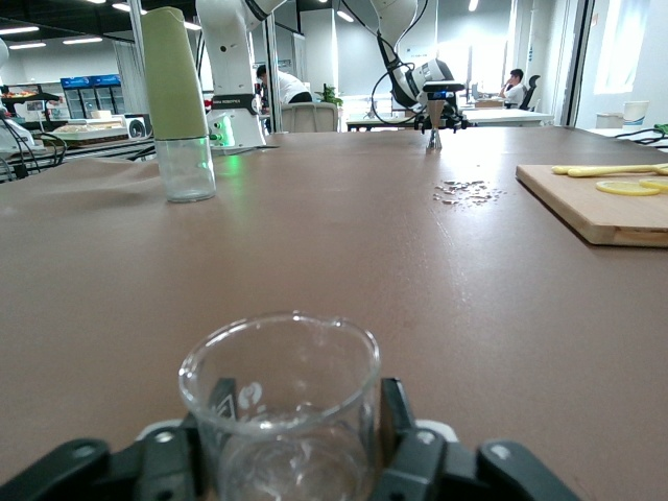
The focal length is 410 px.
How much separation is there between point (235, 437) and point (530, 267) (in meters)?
0.252

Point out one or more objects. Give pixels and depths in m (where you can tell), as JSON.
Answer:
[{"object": "glass cup", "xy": [280, 402]}, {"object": "brown table", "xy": [344, 240], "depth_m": 0.367}]

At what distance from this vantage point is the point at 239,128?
3.558 feet

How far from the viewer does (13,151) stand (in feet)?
4.325

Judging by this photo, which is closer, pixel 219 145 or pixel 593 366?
pixel 593 366

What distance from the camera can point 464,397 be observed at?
0.554ft

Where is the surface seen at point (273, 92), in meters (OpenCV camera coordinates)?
(-0.270, -0.689, 1.733)

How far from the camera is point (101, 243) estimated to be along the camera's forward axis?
38.8 centimetres

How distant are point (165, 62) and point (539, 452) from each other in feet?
1.790

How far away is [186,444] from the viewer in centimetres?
11.2

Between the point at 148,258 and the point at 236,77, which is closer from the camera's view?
the point at 148,258

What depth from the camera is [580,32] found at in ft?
4.518

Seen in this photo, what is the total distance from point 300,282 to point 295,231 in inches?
4.86

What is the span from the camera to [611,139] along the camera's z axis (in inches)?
42.63

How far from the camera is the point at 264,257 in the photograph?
0.334 metres

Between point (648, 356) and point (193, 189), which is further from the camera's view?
point (193, 189)

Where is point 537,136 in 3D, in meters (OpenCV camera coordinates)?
(0.607, -0.352, 1.216)

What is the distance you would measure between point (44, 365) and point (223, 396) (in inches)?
4.78
